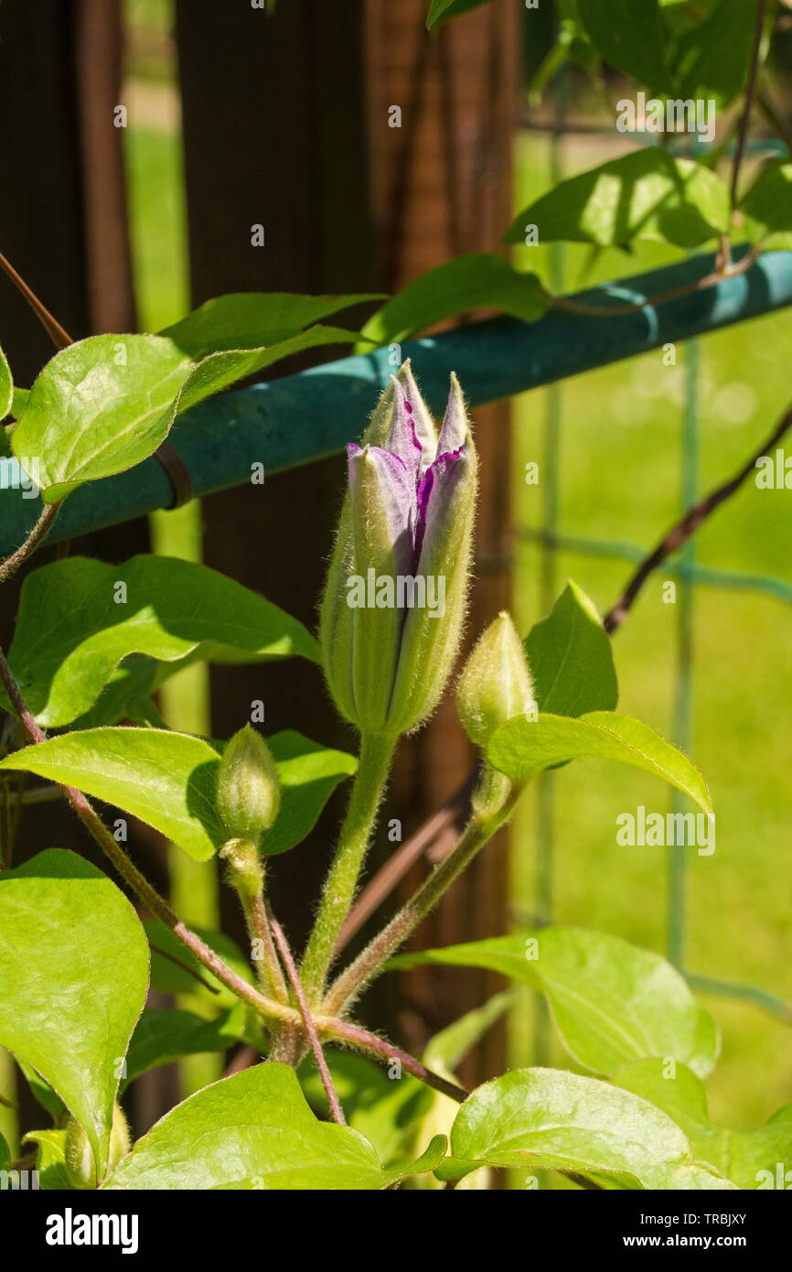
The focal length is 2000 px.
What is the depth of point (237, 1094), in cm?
28.9
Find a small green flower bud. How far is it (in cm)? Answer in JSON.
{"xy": [494, 682], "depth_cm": 31.1}
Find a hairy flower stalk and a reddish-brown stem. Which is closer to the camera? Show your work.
Hairy flower stalk: at (391, 609), depth ≈ 30.2 cm
Reddish-brown stem: at (661, 296), depth ≈ 40.2 cm
Compare the depths: 30.2 < 40.2
Answer: hairy flower stalk
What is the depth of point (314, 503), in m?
0.511
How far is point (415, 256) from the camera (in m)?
0.524
